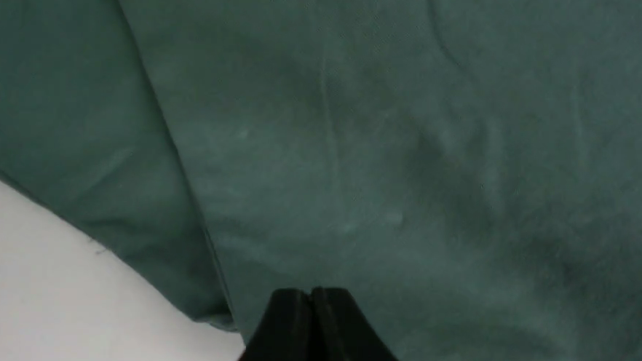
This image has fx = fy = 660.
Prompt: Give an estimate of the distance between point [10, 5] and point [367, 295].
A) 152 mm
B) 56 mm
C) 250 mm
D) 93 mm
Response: A

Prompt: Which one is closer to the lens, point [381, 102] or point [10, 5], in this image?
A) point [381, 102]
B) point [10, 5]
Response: A

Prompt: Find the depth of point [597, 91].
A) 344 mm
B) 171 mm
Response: B

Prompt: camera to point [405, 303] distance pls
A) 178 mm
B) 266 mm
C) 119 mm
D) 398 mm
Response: A

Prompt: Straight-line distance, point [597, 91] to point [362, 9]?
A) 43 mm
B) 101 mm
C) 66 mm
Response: C

